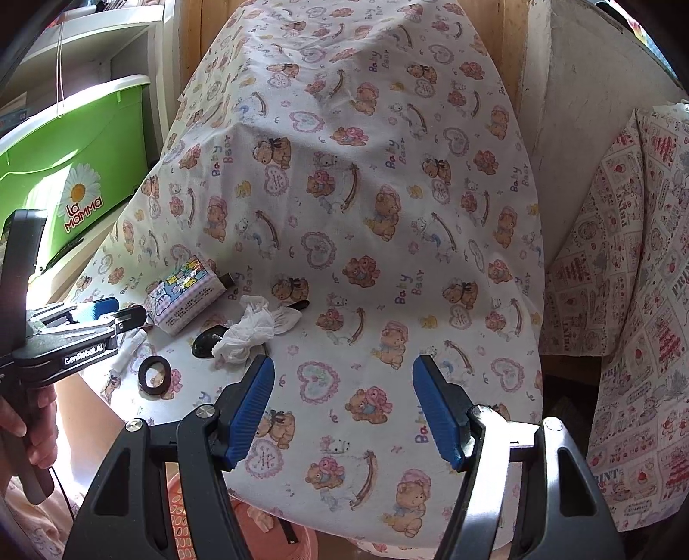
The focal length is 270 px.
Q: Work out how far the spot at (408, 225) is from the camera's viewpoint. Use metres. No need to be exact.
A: Roughly 0.22 metres.
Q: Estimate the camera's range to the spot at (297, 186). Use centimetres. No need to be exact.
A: Estimated at 21 centimetres.
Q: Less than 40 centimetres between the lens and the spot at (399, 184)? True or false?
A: true
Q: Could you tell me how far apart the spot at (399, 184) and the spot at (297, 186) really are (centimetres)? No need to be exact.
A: approx 9 centimetres
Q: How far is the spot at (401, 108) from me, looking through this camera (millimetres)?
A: 223 millimetres from the camera.
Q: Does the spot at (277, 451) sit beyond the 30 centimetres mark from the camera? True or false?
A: false
